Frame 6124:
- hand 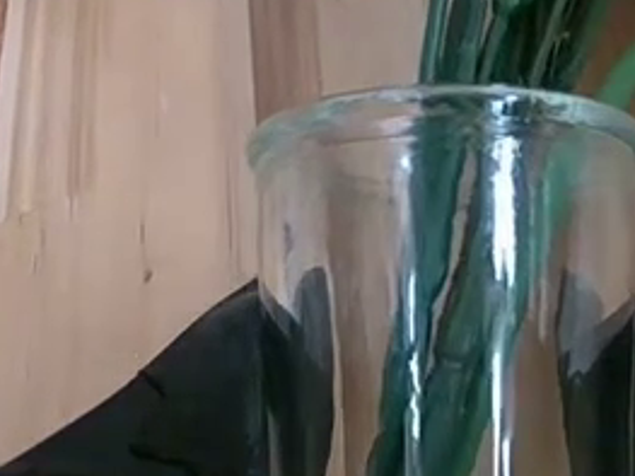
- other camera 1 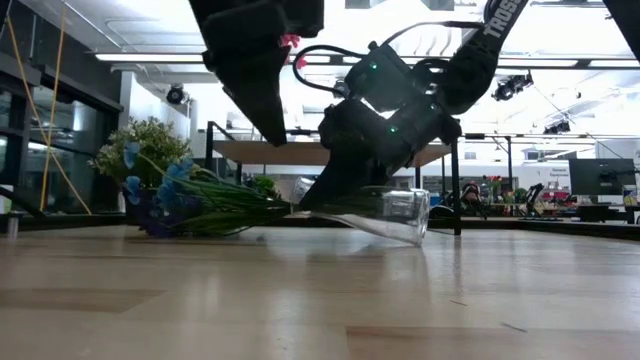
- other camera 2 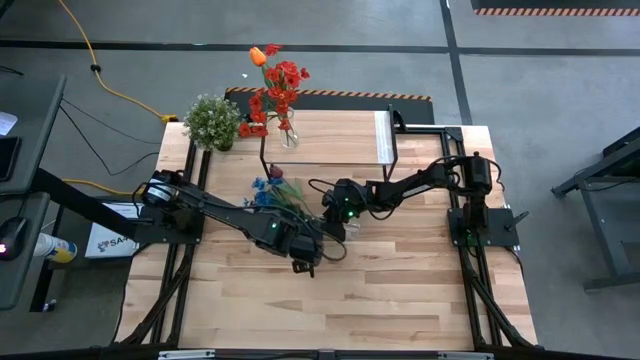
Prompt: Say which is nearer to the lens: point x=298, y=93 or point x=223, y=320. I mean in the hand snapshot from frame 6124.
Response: Point x=223, y=320

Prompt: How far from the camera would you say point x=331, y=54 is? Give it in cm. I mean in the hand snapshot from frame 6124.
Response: 17.4cm

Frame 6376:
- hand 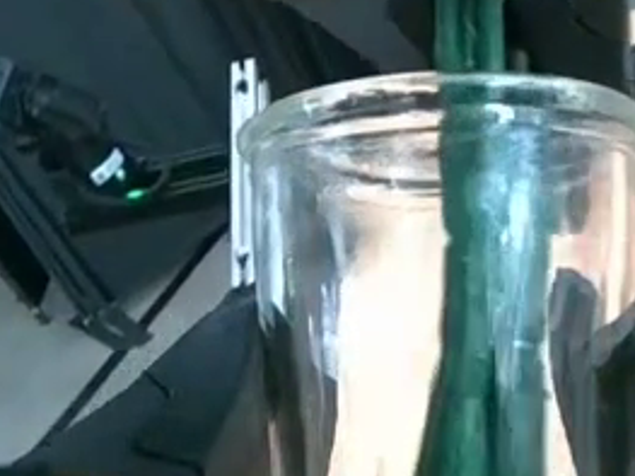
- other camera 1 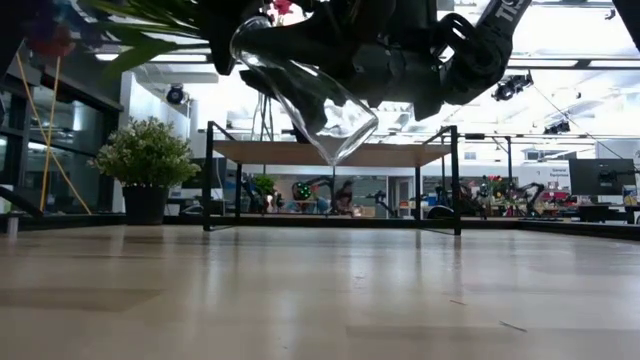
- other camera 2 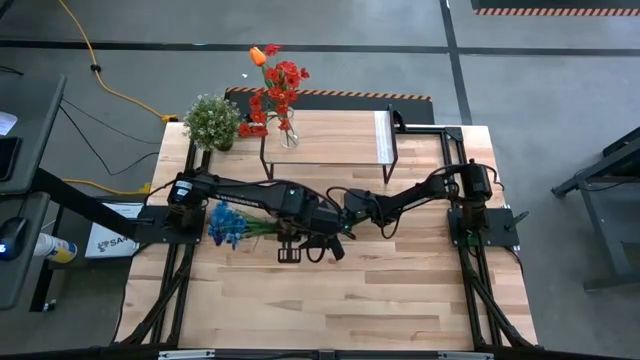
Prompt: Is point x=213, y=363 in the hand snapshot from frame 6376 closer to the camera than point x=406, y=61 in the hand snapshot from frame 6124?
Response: Yep

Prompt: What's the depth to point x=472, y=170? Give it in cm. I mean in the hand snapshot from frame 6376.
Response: 7.9cm

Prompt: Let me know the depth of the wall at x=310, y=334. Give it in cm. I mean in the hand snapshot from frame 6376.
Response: 8.6cm

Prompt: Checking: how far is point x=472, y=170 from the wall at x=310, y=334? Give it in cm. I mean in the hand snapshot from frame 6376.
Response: 2.5cm

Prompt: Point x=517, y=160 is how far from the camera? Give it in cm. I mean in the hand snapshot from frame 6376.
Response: 7.9cm

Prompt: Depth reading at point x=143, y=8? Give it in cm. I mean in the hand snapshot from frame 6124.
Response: 21.3cm

